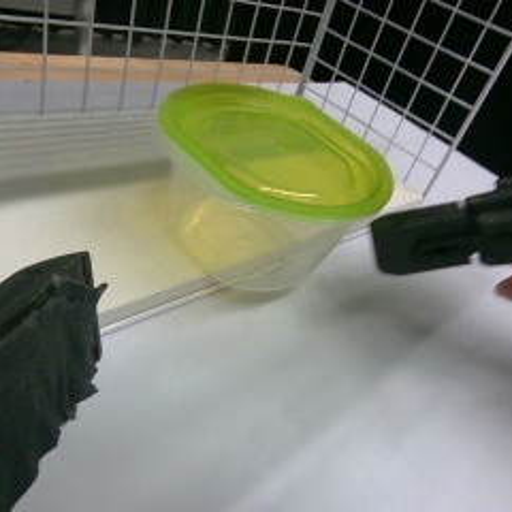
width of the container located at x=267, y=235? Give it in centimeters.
9.7 centimeters
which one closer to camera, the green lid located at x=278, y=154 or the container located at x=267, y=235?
the container
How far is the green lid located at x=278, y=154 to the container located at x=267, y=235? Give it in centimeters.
4.9 centimeters
